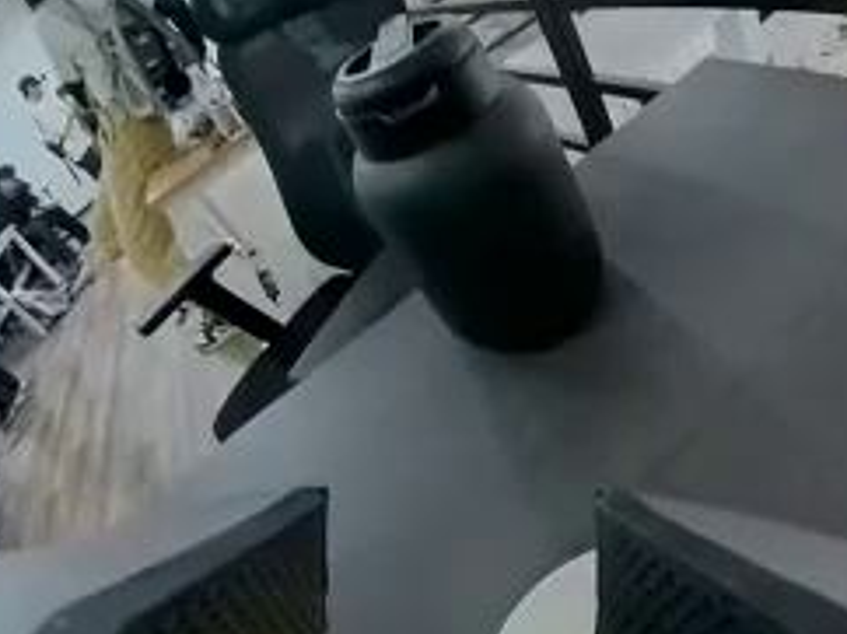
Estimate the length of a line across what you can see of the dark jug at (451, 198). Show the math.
Actual span ≈ 14.1 cm
Endpoints: (387, 244), (552, 126)
Span in pixels = √((552 - 387)² + (244 - 126)²) = 203 px
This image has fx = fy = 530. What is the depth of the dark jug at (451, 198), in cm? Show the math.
Distance = focal length · actual span / span in pixels = 530 · 14.1 / 203 = 36.8 cm
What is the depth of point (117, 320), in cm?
339.6
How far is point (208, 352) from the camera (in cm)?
246.8
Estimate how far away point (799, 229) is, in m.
0.36
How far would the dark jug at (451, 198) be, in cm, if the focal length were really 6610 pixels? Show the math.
Distance = focal length · actual span / span in pixels = 6610 · 14.1 / 203 = 459.1 cm
